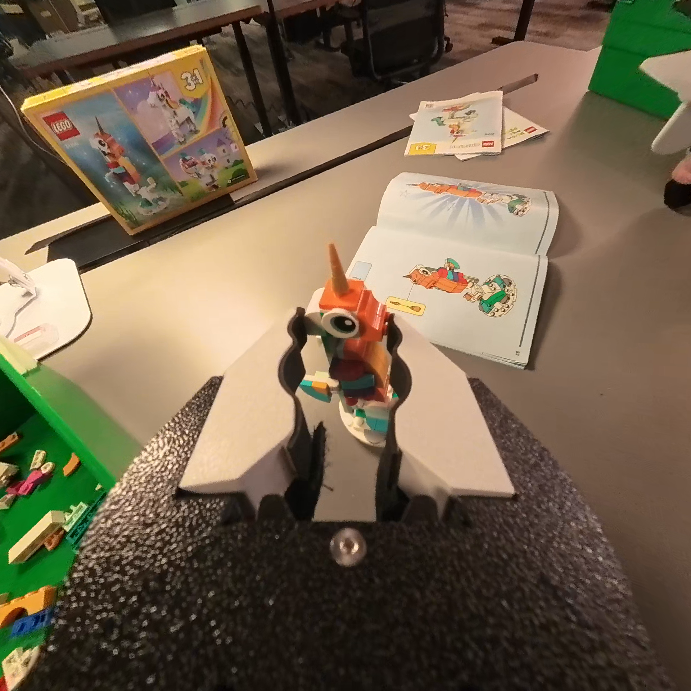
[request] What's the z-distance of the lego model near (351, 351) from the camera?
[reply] 134mm
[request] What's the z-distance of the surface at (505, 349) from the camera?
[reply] 229mm
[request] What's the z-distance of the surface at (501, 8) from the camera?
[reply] 3333mm
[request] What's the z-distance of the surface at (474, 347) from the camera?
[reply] 235mm
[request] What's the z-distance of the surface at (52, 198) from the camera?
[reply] 2236mm
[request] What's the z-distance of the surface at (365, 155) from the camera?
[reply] 431mm
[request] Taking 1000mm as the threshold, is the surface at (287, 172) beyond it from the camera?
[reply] no
